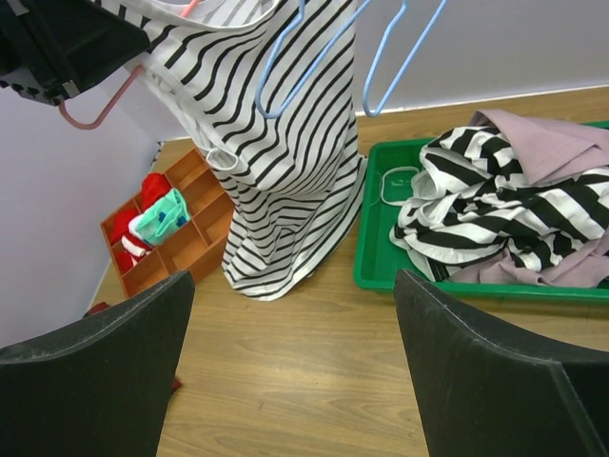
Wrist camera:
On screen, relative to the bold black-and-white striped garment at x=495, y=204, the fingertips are lower.
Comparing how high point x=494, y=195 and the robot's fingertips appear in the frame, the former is higher.
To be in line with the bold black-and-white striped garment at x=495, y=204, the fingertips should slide 9.5 in right.
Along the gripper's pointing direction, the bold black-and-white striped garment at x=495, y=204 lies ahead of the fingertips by 9.5 in.
